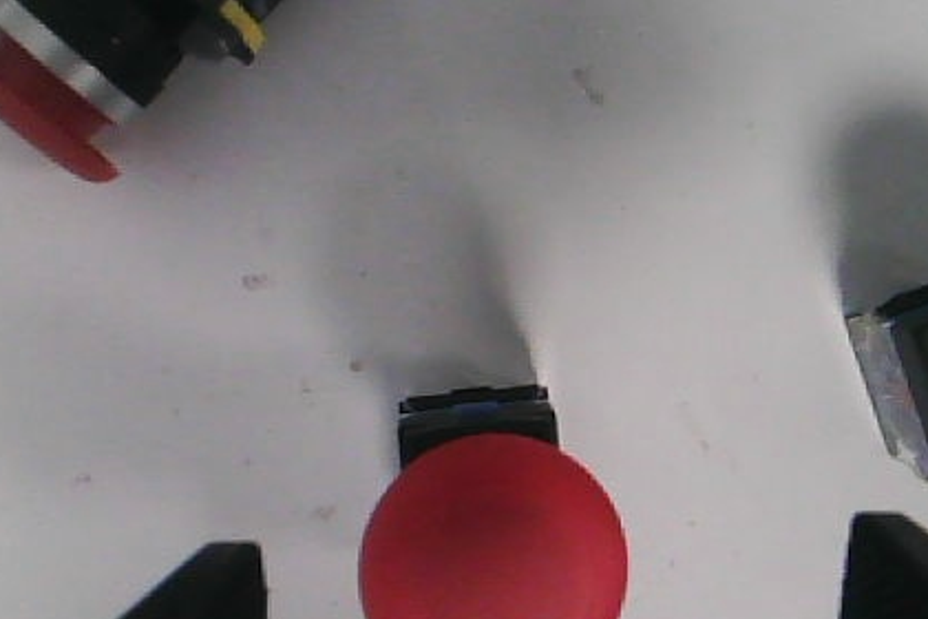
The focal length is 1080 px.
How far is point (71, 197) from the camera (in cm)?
21.9
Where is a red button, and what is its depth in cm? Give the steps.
Location: (493, 562)
Edge pixels: (361, 569), (626, 569)
Apparent size = 626 - 361 = 265 px
Actual size ≈ 3.9 cm
Depth = focal length * actual size / apparent size = 1080 * 3.9 / 265 = 15.9 cm
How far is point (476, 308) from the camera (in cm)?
22.8
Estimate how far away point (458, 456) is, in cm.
15.9
